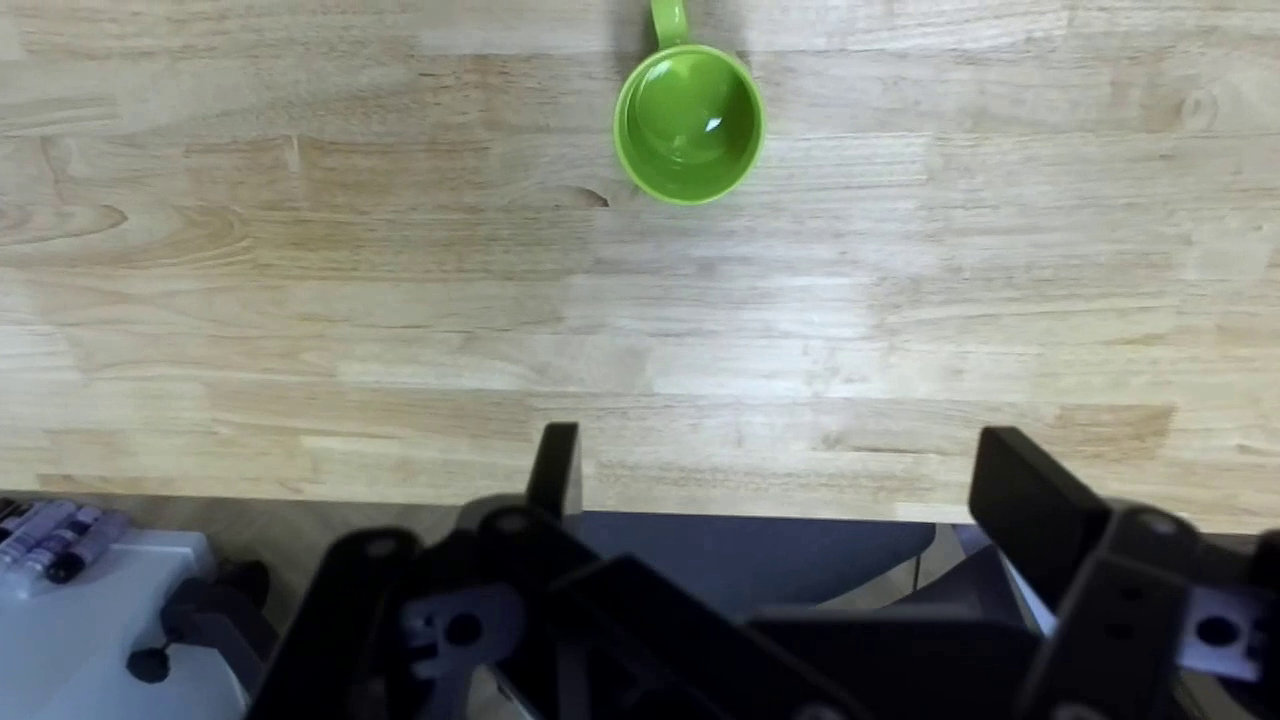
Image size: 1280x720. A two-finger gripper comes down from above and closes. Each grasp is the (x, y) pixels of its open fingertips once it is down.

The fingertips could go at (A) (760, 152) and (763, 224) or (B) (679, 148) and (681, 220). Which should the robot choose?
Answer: B

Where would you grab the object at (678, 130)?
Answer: [[613, 83], [769, 87]]

